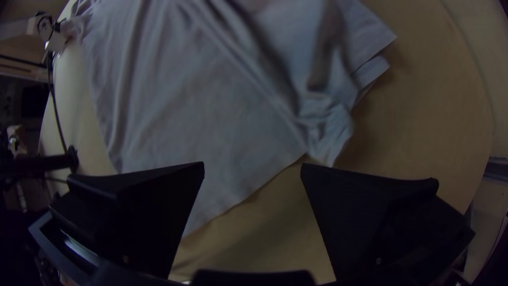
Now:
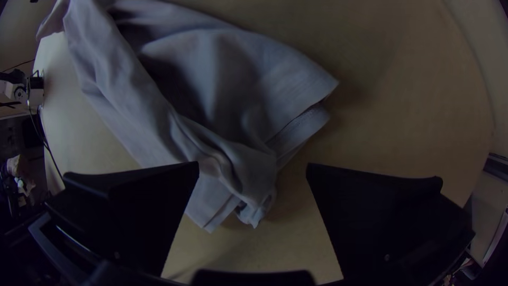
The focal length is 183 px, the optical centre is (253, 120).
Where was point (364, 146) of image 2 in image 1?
[409, 101]
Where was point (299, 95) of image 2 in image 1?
[372, 41]
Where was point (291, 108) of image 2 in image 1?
[365, 52]
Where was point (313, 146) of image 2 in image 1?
[375, 91]
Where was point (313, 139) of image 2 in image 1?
[375, 85]
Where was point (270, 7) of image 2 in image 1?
out of view
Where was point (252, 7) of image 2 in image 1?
out of view
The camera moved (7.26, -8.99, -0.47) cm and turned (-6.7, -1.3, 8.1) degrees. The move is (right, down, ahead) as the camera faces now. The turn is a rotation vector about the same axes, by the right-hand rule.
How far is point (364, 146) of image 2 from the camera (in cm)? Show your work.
In image 1: (409, 101)
Lens distortion: too large to triangulate
Depth ≈ 14.8 cm
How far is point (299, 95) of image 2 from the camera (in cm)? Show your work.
In image 1: (372, 41)
Lens distortion: too large to triangulate
Depth ≈ 12.8 cm
